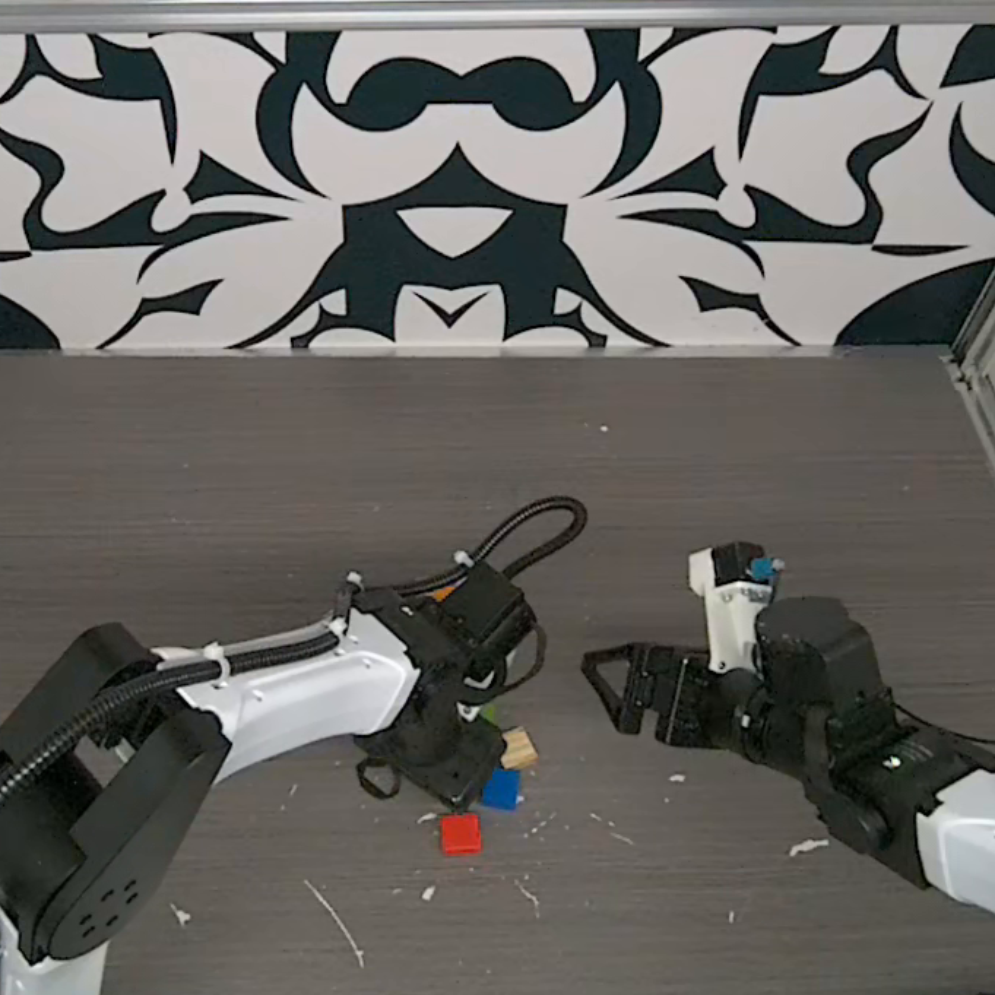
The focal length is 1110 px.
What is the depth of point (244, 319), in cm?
125.1
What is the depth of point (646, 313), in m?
1.245
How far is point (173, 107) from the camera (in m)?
1.055
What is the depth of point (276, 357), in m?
1.280
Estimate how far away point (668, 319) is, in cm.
124.7
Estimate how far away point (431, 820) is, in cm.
89.9
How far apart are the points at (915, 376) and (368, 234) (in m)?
0.641
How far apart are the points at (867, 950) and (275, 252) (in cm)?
84.2
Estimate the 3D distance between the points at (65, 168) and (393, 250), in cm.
34.1
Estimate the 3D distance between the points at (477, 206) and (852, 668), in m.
0.652
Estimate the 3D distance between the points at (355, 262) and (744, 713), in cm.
64.9
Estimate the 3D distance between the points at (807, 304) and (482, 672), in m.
0.691
